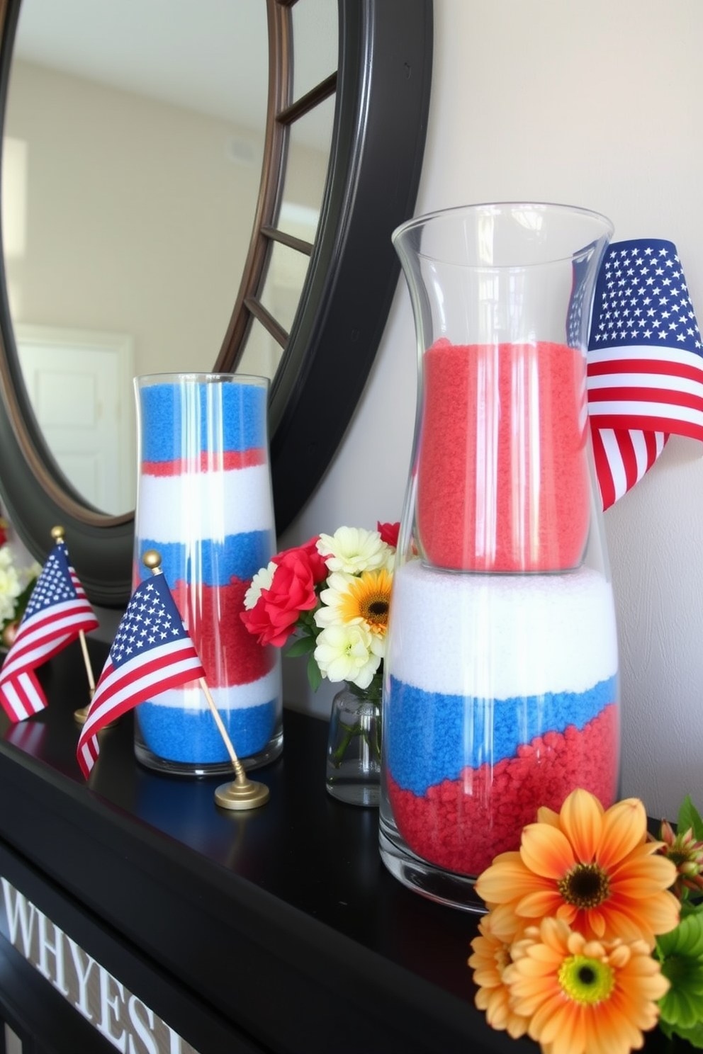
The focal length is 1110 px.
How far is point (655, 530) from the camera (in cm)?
53.5
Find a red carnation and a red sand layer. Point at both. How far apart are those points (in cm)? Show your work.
Red carnation: pixel (285, 596), depth ≈ 55.0 cm
Red sand layer: pixel (504, 457), depth ≈ 44.5 cm
Difference in the image plane ≈ 11.3 cm
Depth difference = 55.0 − 44.5 = 10.5 cm
Straight-line distance = √(difference in the image plane² + depth difference²) = √(11.3² + 10.5²) = 15.4 cm
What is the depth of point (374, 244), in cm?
63.9
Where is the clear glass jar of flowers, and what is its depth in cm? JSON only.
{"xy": [334, 639], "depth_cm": 53.4}
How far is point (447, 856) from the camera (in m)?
0.455
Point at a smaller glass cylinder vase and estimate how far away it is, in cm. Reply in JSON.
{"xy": [209, 563], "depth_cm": 59.9}
